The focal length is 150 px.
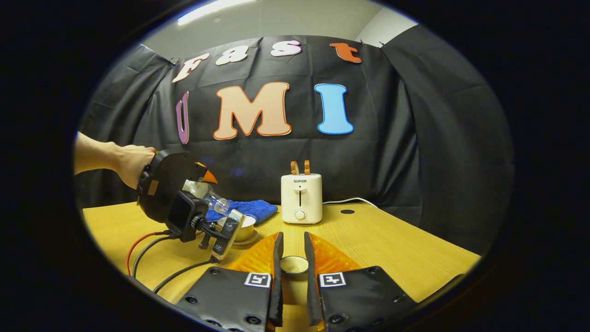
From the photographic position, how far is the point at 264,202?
0.576m

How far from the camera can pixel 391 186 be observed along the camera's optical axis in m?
0.612

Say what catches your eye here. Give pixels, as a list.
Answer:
- lid (294, 264)

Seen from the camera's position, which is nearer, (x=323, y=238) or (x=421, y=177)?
(x=323, y=238)

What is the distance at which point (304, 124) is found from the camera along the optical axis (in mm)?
652

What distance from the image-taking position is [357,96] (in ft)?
2.047

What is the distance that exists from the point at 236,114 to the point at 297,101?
308 mm

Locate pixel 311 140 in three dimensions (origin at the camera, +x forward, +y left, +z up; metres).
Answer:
(0.657, -0.075, 0.154)

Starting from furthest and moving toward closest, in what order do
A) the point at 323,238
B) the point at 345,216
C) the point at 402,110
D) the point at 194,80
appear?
the point at 194,80 > the point at 402,110 > the point at 345,216 > the point at 323,238

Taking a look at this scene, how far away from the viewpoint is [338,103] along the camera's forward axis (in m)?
0.632

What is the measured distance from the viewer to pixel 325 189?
67.1 cm

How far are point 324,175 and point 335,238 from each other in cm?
37.7

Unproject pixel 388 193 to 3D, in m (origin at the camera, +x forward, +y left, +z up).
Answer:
(0.626, -0.472, -0.137)

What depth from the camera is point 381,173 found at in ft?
2.032

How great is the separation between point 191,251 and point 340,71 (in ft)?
3.480

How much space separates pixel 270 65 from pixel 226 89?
1.014ft

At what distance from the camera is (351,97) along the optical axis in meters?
0.628
